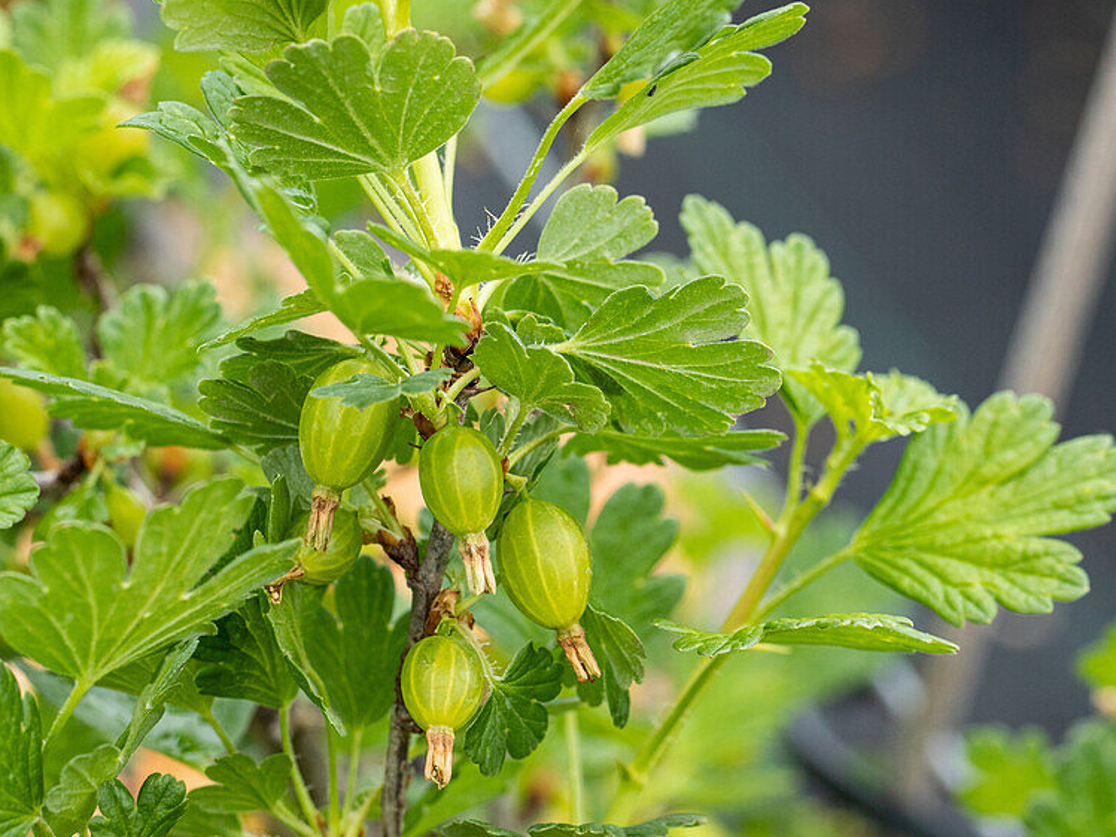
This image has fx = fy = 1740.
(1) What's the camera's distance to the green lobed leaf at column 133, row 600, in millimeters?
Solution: 191 millimeters
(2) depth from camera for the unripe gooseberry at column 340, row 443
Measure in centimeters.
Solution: 19.1 centimeters
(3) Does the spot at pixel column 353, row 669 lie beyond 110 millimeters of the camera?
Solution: Yep
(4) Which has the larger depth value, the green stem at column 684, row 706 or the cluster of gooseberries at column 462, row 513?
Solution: The green stem
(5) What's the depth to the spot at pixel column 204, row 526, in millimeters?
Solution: 189 millimeters
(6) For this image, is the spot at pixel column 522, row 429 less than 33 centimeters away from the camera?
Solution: Yep
